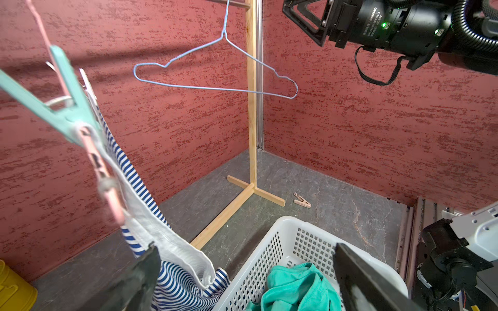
gripper lateral delta to the mint green clothespin at (x=70, y=118)	Left 104 mm
TCP to the mint green clothespin at (x=70, y=118) along tool axis	38 mm
Hand cam up/down from the gripper axis for the mint green clothespin at (x=70, y=118)	Up
